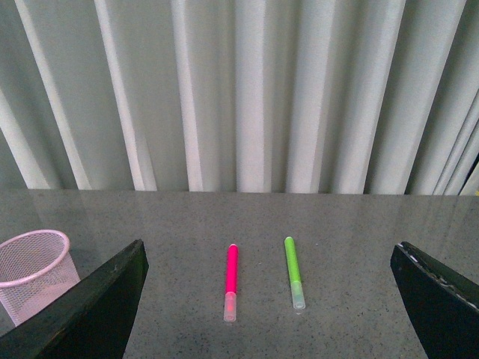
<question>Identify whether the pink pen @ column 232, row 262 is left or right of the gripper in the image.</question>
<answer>left</answer>
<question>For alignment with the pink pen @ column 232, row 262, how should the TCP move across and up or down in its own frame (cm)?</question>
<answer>2.0 left, 26.1 down</answer>
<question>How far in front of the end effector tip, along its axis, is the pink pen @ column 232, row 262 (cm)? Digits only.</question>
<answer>25.6</answer>
